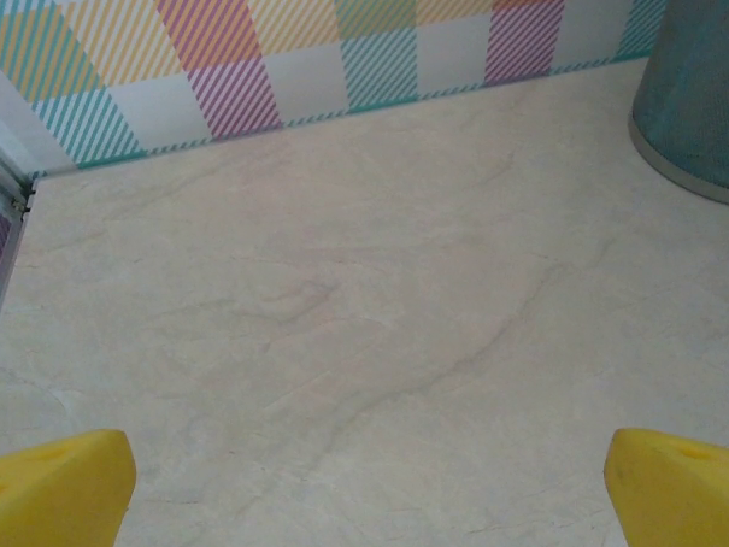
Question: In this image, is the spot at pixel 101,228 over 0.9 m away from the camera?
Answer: no

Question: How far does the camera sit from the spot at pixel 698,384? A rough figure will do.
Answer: approximately 0.35 m

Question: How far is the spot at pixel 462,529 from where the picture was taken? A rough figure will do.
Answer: approximately 0.31 m

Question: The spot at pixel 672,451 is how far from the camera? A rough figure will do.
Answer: approximately 0.08 m

